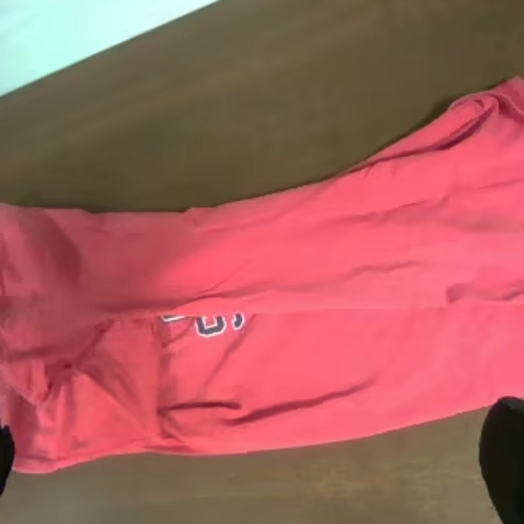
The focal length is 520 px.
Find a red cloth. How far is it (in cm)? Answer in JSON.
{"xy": [417, 287], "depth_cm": 45.1}
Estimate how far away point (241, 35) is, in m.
0.65
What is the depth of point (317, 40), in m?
0.60
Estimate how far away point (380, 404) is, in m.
0.43
